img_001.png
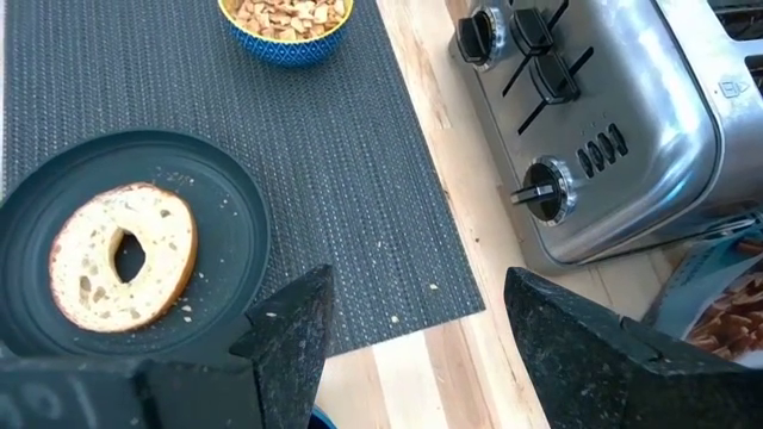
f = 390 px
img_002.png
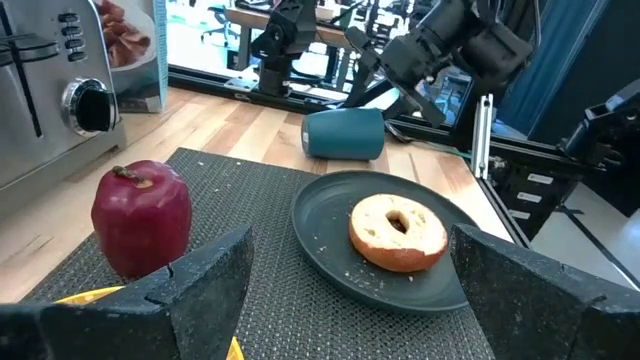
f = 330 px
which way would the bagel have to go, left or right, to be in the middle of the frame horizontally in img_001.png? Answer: Right.
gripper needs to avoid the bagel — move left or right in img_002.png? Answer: Left.
